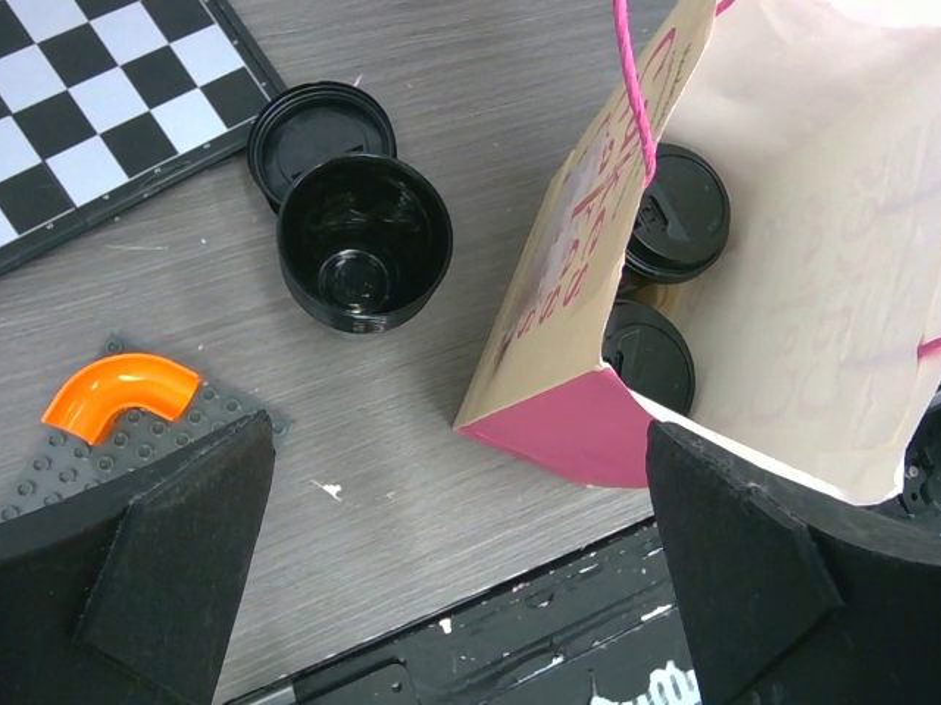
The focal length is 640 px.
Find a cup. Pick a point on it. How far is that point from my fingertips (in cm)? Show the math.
Where the fingertips would meet: pixel (458, 432), depth ~ 14.9 cm
Cup: pixel (362, 213), depth ~ 37.9 cm
Forward = object depth - fingertip depth = 37.9 - 14.9 = 23.0 cm
Right of the fingertips ~ -6.1 cm
Down from the fingertips ~ -10.3 cm
Total distance = sqrt(forward**2 + right**2 + down**2) = sqrt(23.0**2 + (-6.1)**2 + (-10.3)**2) = 25.9 cm
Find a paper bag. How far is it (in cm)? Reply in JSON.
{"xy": [838, 102], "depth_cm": 31.8}
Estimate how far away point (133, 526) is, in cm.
8.8
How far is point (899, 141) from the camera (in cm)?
28.5
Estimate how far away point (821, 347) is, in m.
0.262
